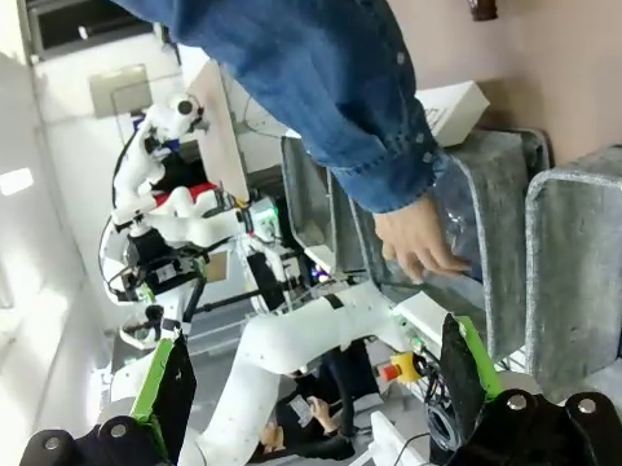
What's the camera's distance to the CAN basket @ (581, 259)? Tell me briefly. Close to 35.2 centimeters.
Estimate the camera's range to pixel (600, 167). Answer in a sentence. The depth is 27.0 centimeters.
need distance the CAN basket @ (581, 259) to pixel (285, 277)
Tell me briefly. Approximately 175.4 centimeters.
Let me check the distance from pixel (528, 319) to pixel (475, 442). Tell me briefly. Roughly 30.2 centimeters.
What's the additional depth of pixel (83, 18) compared with pixel (285, 277)? Tell me briefly. 247.2 centimeters behind.
From the camera's point of view, which is nearer: pixel (150, 53) or pixel (396, 465)? Answer in a sentence. That would be pixel (396, 465).
Checking: how far is pixel (528, 319) from my camera right now? Tell me briefly. Maybe 35.0 centimeters.
